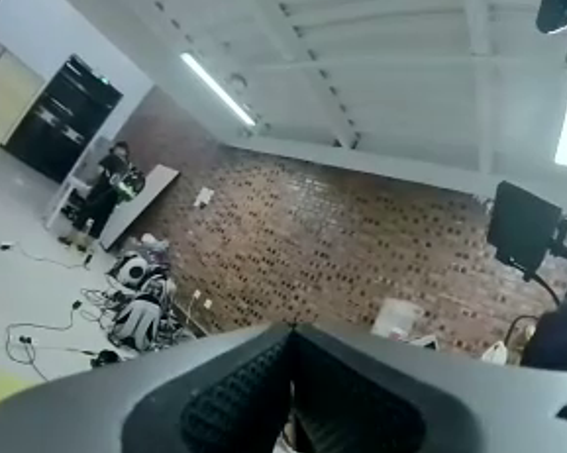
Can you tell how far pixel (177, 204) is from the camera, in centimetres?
453.6 cm
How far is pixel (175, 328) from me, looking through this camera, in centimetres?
284.6 cm
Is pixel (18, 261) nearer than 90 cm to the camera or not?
no
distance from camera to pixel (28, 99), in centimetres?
370.8 cm
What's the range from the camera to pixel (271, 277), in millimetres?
3110 mm
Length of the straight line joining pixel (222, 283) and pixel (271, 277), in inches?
26.2 in
